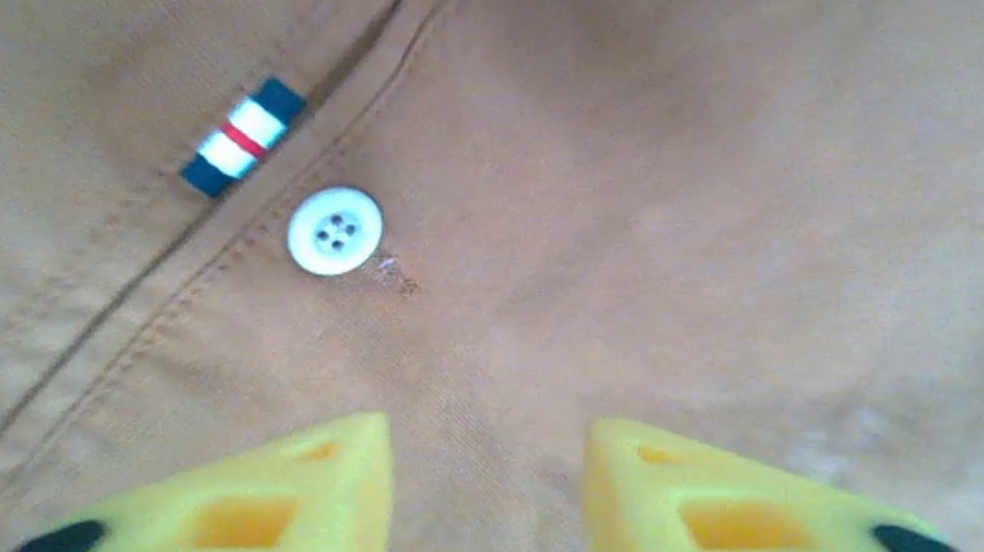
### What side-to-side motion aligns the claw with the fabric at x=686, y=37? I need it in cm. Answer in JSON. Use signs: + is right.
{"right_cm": 4.1}

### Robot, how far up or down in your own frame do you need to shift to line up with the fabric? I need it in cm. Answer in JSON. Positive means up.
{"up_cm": 3.2}

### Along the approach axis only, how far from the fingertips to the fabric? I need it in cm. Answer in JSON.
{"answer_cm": 8.2}

